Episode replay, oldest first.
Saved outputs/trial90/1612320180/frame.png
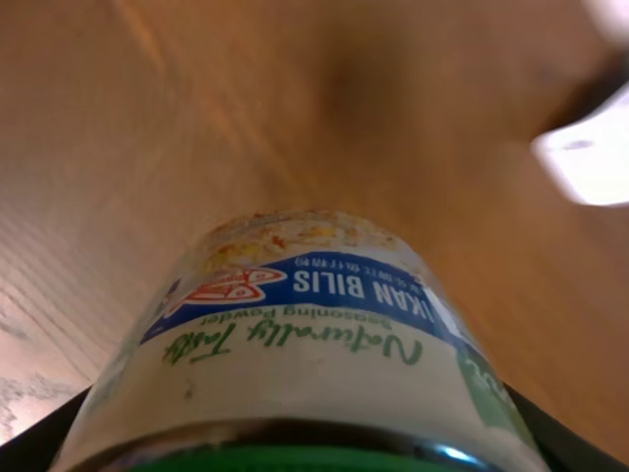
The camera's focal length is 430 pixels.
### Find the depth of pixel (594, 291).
Roughly 0.414 m.

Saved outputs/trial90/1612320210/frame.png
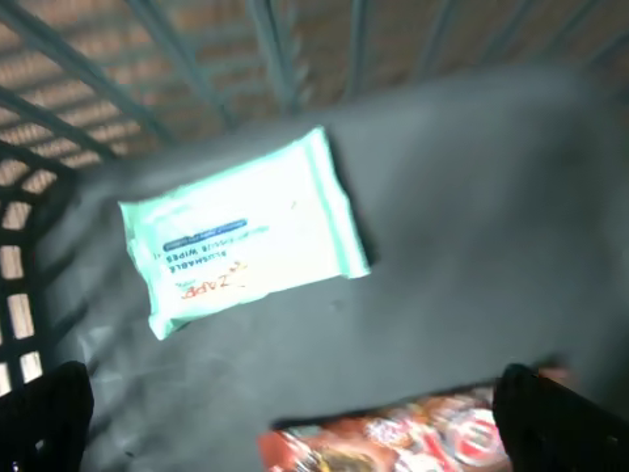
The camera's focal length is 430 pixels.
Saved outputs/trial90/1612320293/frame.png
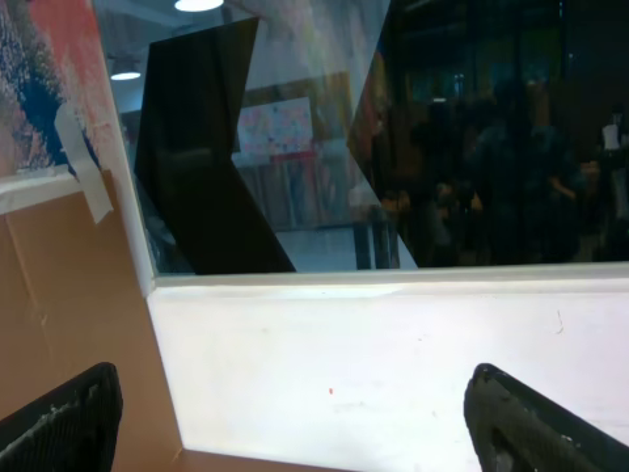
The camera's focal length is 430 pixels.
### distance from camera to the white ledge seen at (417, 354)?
About 0.694 m from the camera.

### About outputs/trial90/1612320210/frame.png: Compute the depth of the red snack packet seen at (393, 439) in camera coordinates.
Maybe 0.235 m.

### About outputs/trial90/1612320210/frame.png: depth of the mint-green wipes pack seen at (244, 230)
Looks like 0.241 m.

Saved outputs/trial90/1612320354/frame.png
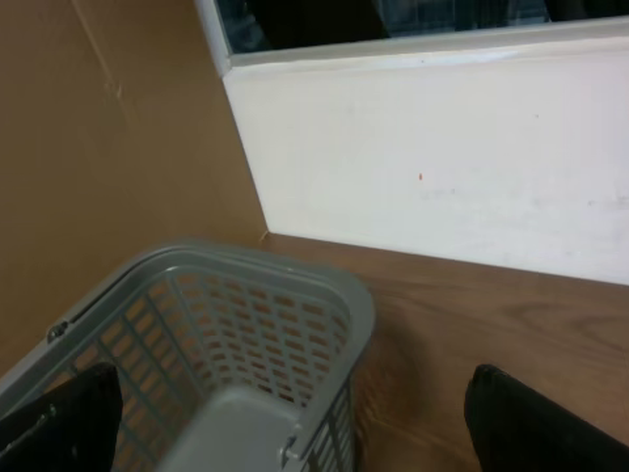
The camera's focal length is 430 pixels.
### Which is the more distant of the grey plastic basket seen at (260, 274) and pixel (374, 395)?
It would be pixel (374, 395).

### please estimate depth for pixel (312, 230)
I'd say 0.891 m.

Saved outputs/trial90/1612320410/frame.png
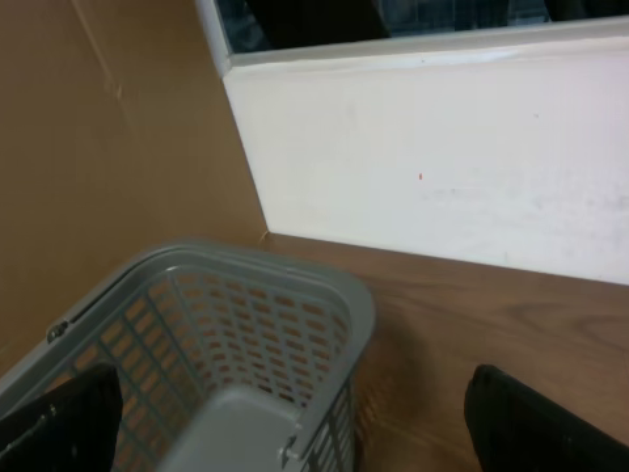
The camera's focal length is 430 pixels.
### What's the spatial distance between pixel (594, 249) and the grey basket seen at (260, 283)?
Around 0.526 m.

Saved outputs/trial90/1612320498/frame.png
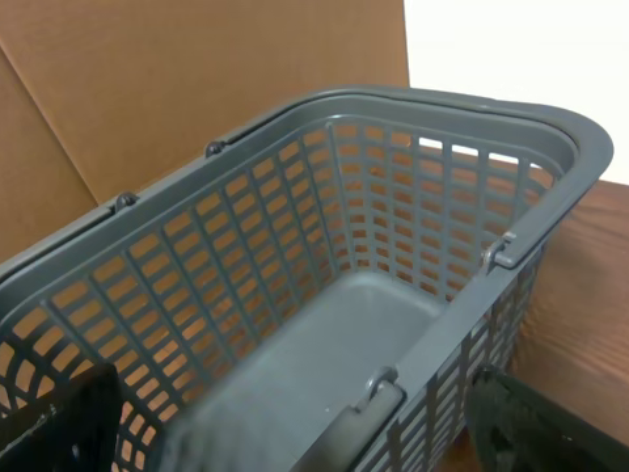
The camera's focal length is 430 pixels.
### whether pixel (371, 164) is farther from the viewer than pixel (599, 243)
no

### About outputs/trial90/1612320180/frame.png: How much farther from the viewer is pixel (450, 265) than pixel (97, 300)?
Something like 0.093 m.

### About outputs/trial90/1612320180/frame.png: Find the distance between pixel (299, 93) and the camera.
Looks like 0.306 m.

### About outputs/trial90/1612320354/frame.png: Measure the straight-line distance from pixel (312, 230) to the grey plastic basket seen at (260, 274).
It's about 0.459 m.

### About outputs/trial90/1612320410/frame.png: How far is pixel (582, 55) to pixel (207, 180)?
Straight line: 0.573 m.

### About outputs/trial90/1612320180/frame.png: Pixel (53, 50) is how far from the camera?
Depth: 0.249 m.

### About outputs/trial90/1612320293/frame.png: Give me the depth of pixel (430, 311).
It's 0.670 m away.

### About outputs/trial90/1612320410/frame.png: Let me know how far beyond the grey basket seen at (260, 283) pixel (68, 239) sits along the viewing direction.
It's 0.090 m farther away.

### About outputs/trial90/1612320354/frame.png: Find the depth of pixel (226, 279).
Pixel (226, 279) sits about 0.476 m away.

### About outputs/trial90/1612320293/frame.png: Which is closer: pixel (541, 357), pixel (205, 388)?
That's pixel (541, 357).

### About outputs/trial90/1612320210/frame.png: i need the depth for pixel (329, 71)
I'd say 0.201 m.

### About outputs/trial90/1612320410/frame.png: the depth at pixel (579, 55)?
I'd estimate 0.527 m.

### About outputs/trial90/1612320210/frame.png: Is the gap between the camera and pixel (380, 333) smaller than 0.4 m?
yes

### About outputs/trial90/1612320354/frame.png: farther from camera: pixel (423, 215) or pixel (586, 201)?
My answer is pixel (423, 215).

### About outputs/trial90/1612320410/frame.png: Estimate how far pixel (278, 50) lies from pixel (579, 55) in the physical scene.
Looks like 0.442 m.

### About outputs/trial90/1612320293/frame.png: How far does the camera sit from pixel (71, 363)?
About 0.628 m.

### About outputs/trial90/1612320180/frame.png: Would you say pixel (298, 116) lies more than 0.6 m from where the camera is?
no

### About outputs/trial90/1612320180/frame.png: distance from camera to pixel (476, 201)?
About 0.363 m.

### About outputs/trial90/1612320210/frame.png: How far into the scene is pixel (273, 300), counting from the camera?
About 0.252 m.

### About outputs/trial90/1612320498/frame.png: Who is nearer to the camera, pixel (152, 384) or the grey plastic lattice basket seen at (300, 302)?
Pixel (152, 384) is in front.

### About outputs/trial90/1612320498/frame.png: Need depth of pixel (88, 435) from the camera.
0.085 m, roughly.

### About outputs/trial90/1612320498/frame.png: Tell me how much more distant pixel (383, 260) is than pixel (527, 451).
It's 0.470 m deeper.

